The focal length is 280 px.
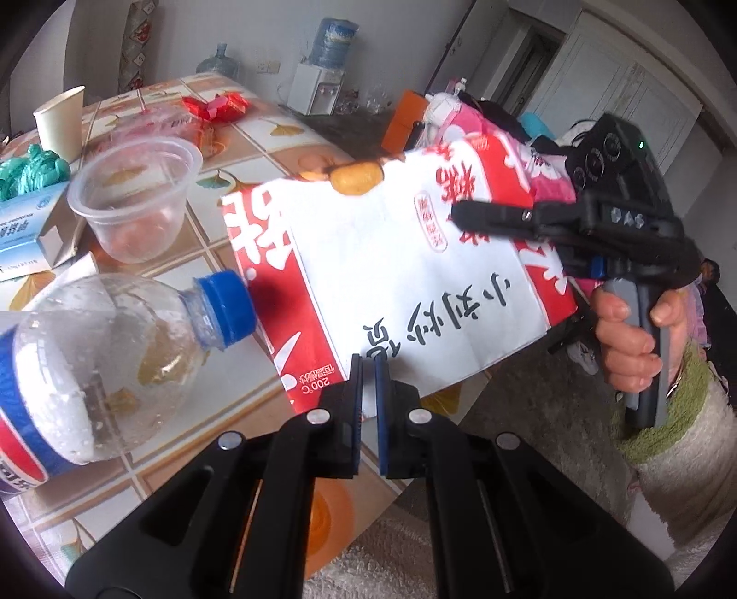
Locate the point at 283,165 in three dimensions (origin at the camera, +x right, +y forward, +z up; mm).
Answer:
(-80, 235, 119)

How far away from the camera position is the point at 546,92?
6.896 feet

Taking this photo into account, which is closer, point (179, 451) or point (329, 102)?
point (179, 451)

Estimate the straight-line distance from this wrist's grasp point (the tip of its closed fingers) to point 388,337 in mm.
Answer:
17

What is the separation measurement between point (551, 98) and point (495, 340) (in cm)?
352.4

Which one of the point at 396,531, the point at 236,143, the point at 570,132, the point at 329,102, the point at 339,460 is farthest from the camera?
the point at 329,102

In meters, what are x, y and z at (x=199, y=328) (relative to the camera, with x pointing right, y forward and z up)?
(-0.063, 0.091, -0.013)

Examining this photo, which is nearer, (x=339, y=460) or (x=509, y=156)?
(x=339, y=460)

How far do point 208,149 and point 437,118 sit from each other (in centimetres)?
99.7

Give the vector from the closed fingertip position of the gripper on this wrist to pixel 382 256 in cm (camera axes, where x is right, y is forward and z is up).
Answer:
(0.6, 0.7, 5.3)

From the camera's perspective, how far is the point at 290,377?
0.403ft

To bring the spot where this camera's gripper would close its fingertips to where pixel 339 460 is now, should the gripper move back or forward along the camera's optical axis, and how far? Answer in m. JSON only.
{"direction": "back", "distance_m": 0.066}

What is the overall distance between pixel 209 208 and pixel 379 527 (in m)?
0.239

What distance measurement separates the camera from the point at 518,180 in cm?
14.3

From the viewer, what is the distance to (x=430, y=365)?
13.3cm

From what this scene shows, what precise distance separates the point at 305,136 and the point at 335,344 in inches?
10.60

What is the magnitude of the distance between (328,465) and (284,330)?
0.074m

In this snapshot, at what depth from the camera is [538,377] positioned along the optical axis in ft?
2.929

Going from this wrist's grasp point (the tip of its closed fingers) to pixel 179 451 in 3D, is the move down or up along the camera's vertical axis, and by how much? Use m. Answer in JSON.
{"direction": "down", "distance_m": 0.033}

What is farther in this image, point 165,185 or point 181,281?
point 165,185

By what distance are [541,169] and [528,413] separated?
0.819 m

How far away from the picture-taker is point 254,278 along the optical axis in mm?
128

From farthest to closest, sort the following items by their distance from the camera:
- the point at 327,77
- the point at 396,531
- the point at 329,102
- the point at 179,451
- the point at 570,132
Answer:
the point at 329,102 > the point at 327,77 > the point at 570,132 > the point at 396,531 > the point at 179,451

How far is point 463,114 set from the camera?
86.8 cm

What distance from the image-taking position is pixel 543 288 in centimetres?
14.0

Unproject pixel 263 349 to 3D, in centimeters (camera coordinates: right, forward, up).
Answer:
(-5.2, 13.1, -2.8)

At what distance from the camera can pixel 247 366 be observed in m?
0.123
